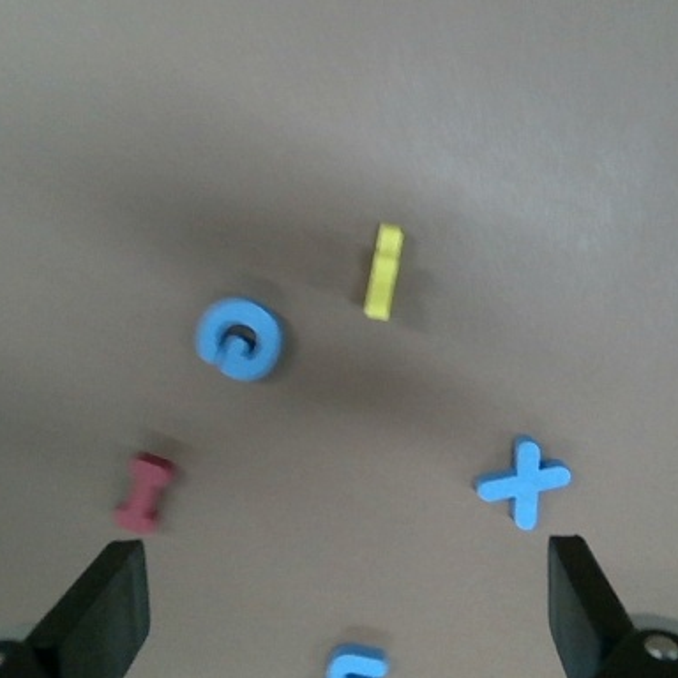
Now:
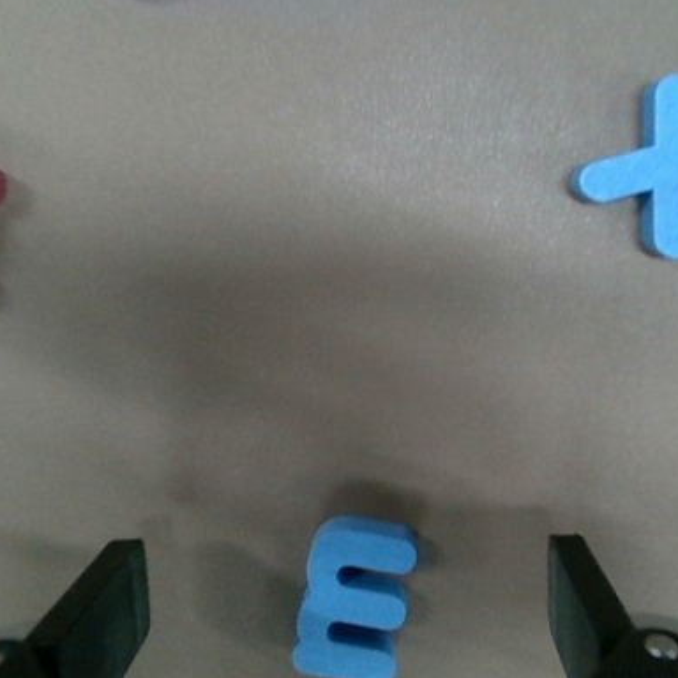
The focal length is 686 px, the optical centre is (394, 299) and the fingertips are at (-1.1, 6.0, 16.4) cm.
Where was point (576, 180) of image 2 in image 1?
[476, 488]
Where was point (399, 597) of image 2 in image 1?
out of view
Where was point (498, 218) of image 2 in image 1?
[434, 501]
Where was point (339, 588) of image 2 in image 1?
out of view
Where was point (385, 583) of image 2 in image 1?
out of view
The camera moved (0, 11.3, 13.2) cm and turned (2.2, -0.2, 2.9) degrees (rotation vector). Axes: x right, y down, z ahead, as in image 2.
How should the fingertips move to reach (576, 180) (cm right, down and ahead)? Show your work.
Match in image 1: (476, 488)
Lens distortion: small
Without the rotation = (476, 488) rotated by (-2.2, 0.2, -2.9) degrees = (490, 512)
Shift in y = 512 - 180 = 332 px
Pixels from centre = 512 - 299 = 213 px
Depth = (focal length * move down - pixels from centre * move ahead) / shift = (686 * 11.3 - 213 * 13.2) / 332 = (7751.8 - 2811.6) / 332 = 4940.2 / 332 = 14.9 cm
Right of the camera = (x - centre x) * depth / focal length = (576 - 394) * 14.9 / 686 = 4.0 cm
Down from the camera = (y - centre y) * depth / focal length = (180 - 299) * 14.9 / 686 = -2.6 cm
From the fingertips = (right, down, depth) - fingertips = (4.0, -2.6, 14.9) - (-1.1, 6.0, 16.4) = (5.1, -8.6, -1.5) cm
If I closed now, would that point be between the fingertips? no
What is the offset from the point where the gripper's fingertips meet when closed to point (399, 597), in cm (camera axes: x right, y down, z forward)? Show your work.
Match in image 1: out of view, so can't triangulate
Depth ~ 15.1 cm
Right of the camera = (x - centre x) * depth / focal length = (399 - 394) * 15.1 / 686 = 0.1 cm
Down from the camera = (y - centre y) * depth / focal length = (597 - 299) * 15.1 / 686 = 6.6 cm
From the fingertips = (right, down, depth) - fingertips = (0.1, 6.6, 15.1) - (-1.1, 6.0, 16.4) = (1.2, 0.6, -1.3) cm
If I closed now, would that point be between the fingertips? yes
